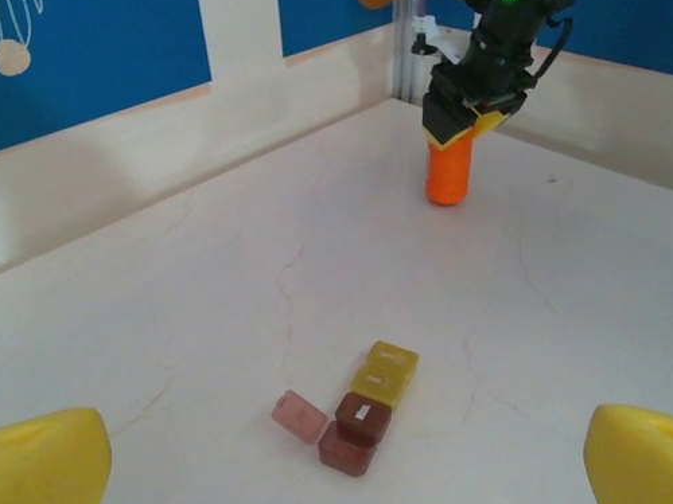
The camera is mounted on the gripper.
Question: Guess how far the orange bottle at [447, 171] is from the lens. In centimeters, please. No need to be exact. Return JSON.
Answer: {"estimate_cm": 64}

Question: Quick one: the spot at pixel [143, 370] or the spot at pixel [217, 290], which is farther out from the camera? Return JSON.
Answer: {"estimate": "spot at pixel [217, 290]"}

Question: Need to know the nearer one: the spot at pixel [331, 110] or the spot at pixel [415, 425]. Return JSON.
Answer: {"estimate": "spot at pixel [415, 425]"}

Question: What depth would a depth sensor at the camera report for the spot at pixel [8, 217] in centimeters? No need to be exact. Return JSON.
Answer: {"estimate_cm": 59}

